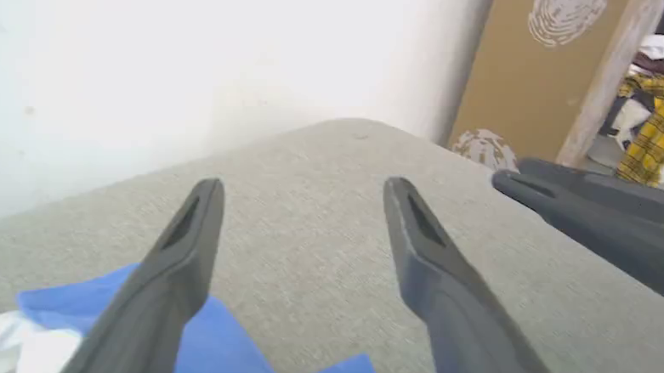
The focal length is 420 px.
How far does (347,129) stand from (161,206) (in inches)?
11.29

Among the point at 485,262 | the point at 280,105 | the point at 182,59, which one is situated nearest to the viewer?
the point at 485,262

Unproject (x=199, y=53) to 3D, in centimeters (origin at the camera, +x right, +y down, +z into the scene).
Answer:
(-16.9, -16.6, 50.4)

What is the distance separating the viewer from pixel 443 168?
1.647 feet

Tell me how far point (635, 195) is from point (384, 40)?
1.904 feet

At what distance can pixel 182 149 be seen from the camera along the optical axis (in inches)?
22.14

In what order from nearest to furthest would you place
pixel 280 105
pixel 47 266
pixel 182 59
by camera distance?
pixel 47 266 < pixel 182 59 < pixel 280 105

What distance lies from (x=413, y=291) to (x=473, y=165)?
0.471 metres

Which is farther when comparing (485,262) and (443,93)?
(443,93)

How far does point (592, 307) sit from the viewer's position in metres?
0.336

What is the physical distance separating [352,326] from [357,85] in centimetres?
53.6

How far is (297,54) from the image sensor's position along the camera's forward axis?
610 mm

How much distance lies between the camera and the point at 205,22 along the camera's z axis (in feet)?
1.593

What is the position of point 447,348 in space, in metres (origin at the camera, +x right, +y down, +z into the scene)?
(0.018, 0.026, 0.071)

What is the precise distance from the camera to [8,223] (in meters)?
0.331

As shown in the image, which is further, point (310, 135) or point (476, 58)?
point (476, 58)

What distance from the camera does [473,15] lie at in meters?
0.887

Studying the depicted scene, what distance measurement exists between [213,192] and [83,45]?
1.375 ft

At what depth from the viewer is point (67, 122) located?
44.5cm

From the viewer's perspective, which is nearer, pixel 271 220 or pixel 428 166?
pixel 271 220

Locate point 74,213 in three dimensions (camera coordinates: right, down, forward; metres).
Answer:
(-0.219, 0.024, 0.349)

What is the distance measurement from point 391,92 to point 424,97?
0.128m

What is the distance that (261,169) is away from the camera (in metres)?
0.446
